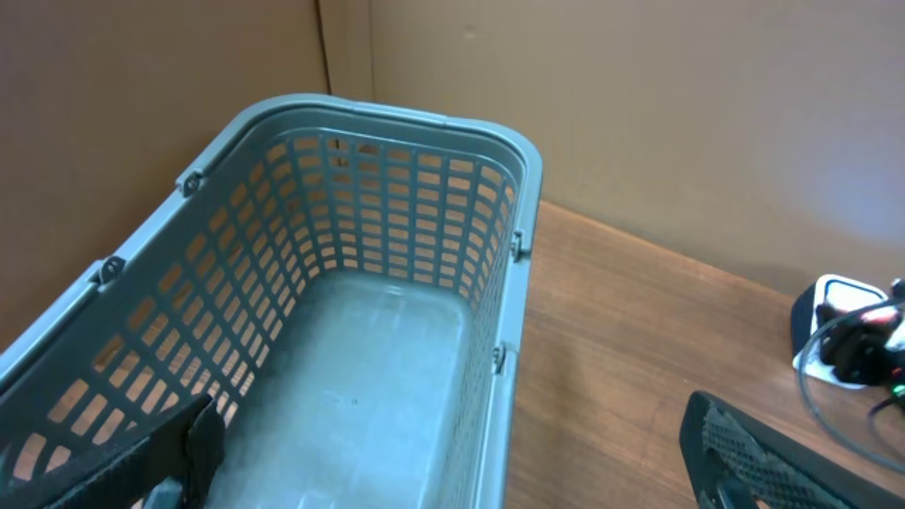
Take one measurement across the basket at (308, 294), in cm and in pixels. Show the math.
Actual size ≈ 30.1 cm
Edges: (73, 284), (520, 323)
Size in the image = sqrt((520 - 73)^2 + (323 - 284)^2) = 449 px
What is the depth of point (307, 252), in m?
0.597
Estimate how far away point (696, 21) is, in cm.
55.8
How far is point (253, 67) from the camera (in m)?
0.621
